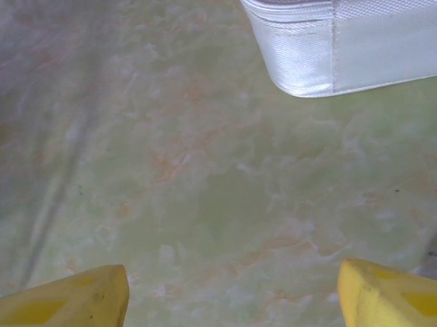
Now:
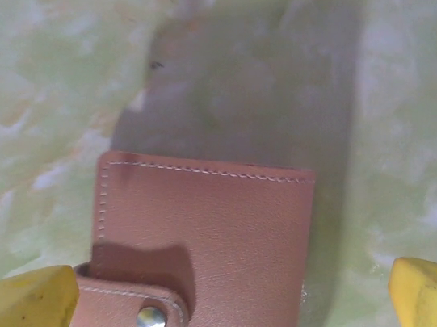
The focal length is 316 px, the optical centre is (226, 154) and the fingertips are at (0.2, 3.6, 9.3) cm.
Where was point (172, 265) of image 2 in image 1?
out of view
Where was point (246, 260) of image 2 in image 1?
out of view
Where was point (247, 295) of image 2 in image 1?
out of view
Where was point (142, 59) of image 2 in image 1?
[423, 247]
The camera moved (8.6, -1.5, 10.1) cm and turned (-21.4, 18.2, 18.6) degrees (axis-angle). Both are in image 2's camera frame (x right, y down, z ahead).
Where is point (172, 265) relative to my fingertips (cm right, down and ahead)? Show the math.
Same point in image 1: out of view, so can't triangulate
Depth by eye ≈ 10.2 cm
Right of the camera = (x - centre x) × depth / focal length = (172 - 226) × 10.2 / 316 = -1.7 cm
Down from the camera = (y - centre y) × depth / focal length = (265 - 154) × 10.2 / 316 = 3.6 cm
From the fingertips = (right, down, depth) - fingertips = (-1.7, 3.6, 10.2) - (0.2, 3.6, 9.3) = (-1.9, 0.0, 0.9) cm
Would closing now pinch that exact spot? maybe
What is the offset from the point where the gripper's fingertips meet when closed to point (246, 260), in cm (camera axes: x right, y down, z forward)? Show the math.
Same point in image 1: out of view, so can't triangulate
Depth by eye ≈ 10.1 cm
Right of the camera = (x - centre x) × depth / focal length = (246 - 226) × 10.1 / 316 = 0.6 cm
Down from the camera = (y - centre y) × depth / focal length = (260 - 154) × 10.1 / 316 = 3.4 cm
From the fingertips = (right, down, depth) - fingertips = (0.6, 3.4, 10.1) - (0.2, 3.6, 9.3) = (0.4, -0.2, 0.8) cm
Would closing now pinch that exact spot? maybe
